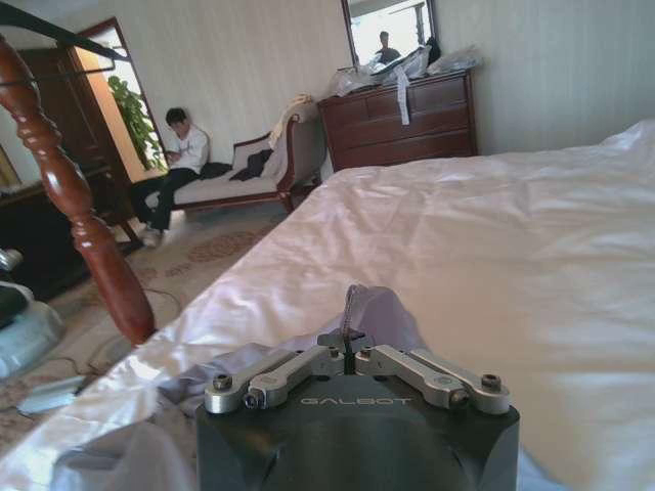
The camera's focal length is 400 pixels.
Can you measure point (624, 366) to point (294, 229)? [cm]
94.3 centimetres.
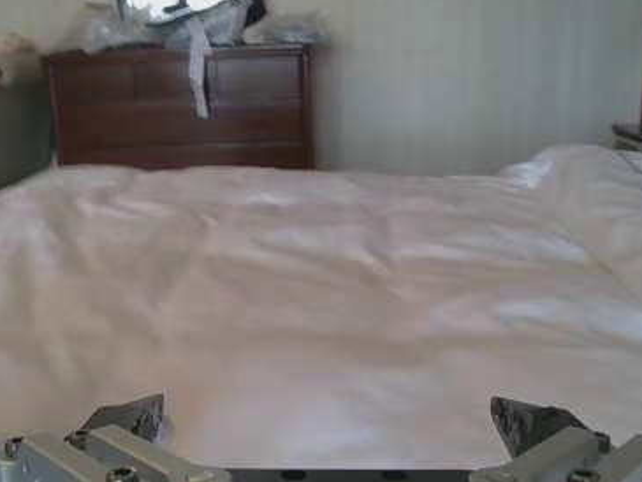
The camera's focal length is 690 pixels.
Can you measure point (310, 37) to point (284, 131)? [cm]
40.6 centimetres.
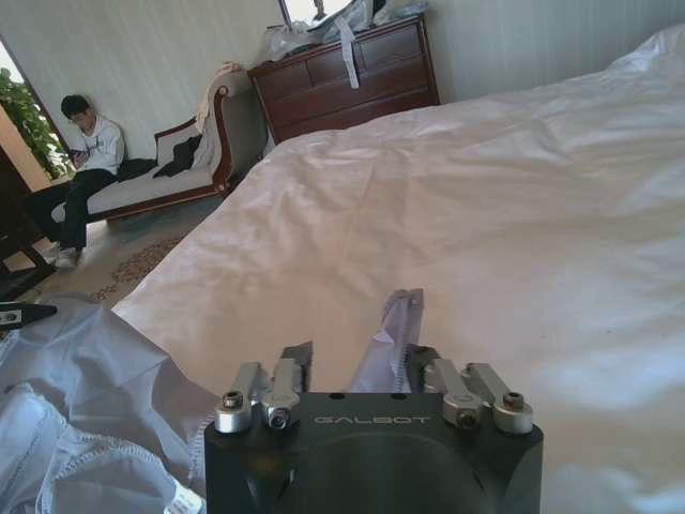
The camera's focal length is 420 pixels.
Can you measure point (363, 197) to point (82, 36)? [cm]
374.7 centimetres.
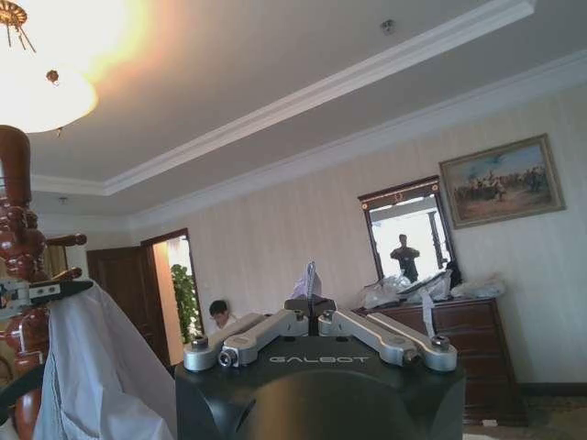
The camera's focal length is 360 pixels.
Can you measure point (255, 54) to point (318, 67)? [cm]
49.4 centimetres.
